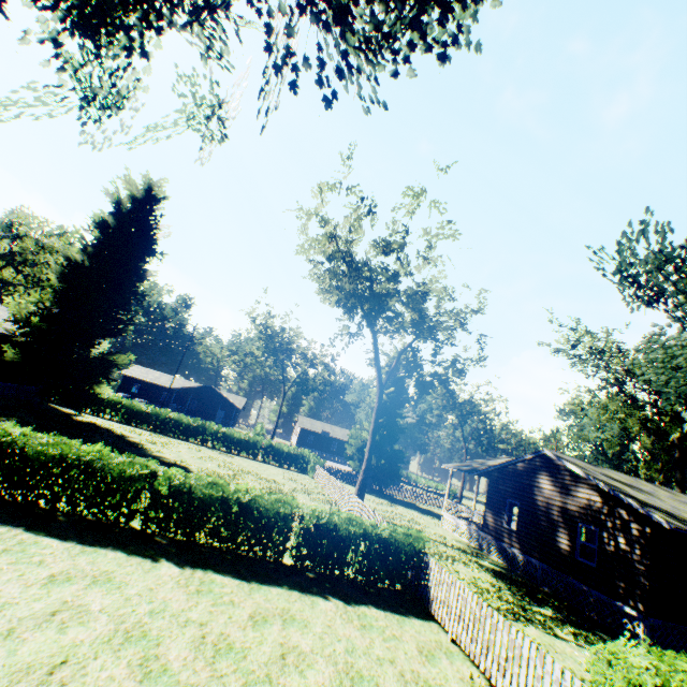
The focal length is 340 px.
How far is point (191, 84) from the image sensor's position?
12.2 metres

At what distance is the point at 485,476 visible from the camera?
2377cm

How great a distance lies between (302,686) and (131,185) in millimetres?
32835

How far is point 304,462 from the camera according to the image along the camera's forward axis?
3488 cm

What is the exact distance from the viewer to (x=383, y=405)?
36438mm

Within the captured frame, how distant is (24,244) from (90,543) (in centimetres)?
5583

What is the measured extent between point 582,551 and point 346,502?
1726 centimetres

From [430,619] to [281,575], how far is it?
4.43m

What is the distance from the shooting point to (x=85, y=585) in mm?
6746

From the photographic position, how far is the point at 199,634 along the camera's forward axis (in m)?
6.30

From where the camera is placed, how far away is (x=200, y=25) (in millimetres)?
8805

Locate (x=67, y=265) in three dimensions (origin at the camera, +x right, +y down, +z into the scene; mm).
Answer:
(-20255, -5703, 25172)

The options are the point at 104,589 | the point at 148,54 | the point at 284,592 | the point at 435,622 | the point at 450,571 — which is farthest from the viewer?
the point at 450,571

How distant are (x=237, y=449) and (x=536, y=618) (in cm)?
2743

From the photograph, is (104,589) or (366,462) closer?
(104,589)

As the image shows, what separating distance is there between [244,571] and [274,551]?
1.06 m

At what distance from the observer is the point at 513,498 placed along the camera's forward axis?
68.0 feet

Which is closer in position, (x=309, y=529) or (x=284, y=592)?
(x=284, y=592)

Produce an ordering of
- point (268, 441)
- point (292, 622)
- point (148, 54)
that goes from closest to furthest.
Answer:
point (292, 622) → point (148, 54) → point (268, 441)

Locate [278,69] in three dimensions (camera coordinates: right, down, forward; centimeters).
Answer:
(-104, -438, 548)

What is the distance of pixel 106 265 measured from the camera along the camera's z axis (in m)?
25.2

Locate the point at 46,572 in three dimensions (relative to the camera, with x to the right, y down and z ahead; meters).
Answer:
(-5.87, 4.53, 6.79)

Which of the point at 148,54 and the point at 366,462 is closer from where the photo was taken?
the point at 148,54
